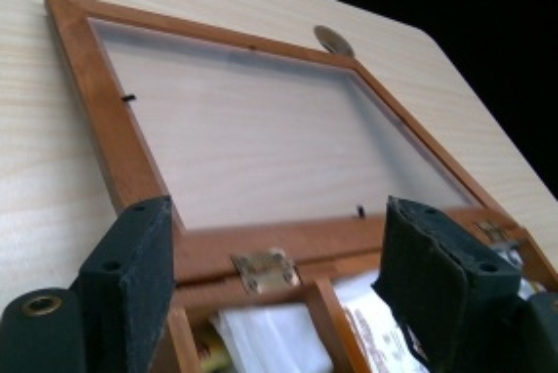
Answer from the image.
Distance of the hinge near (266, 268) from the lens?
0.154 m
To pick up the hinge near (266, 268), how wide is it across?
0.014 m
